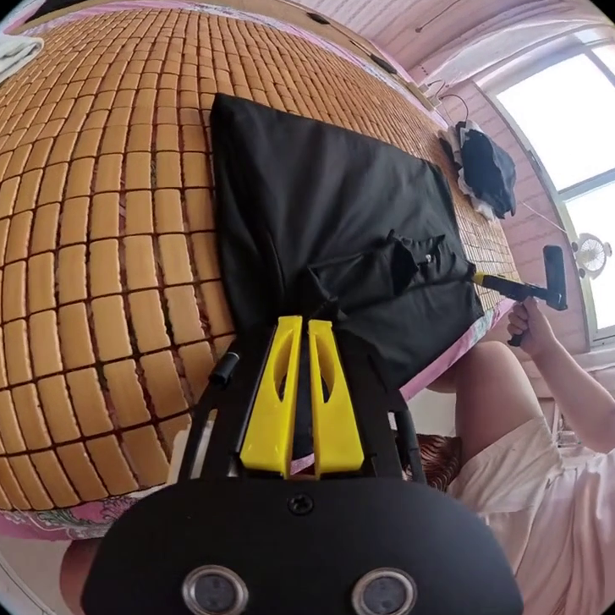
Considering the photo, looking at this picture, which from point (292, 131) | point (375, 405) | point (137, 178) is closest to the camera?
point (375, 405)

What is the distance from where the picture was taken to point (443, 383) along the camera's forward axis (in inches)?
22.22

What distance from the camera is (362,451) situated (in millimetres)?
61

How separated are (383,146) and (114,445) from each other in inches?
21.64

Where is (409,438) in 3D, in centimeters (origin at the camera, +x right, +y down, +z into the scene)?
(3.3, 4.1, 6.5)

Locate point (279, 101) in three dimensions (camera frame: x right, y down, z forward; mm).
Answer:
(-43, -307, 279)

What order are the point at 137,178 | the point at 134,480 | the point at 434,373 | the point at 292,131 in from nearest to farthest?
1. the point at 134,480
2. the point at 137,178
3. the point at 292,131
4. the point at 434,373

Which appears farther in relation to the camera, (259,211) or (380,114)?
(380,114)

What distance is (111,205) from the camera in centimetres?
14.2

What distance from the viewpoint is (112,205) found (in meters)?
0.142

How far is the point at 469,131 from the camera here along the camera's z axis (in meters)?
0.588

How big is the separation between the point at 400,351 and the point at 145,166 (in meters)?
0.328

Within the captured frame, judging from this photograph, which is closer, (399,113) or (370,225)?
(370,225)

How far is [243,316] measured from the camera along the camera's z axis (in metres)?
0.176

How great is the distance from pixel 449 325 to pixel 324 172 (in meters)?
0.297

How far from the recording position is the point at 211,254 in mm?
181

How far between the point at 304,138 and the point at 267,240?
0.609 ft

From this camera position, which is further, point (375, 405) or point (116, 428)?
point (116, 428)

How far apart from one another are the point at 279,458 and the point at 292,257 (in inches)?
7.04

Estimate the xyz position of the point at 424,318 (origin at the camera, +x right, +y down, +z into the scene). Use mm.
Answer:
(162, 14, 309)

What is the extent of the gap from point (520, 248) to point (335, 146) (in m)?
1.840

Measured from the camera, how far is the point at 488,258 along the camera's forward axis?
24.64 inches

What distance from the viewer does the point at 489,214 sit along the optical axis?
724 mm
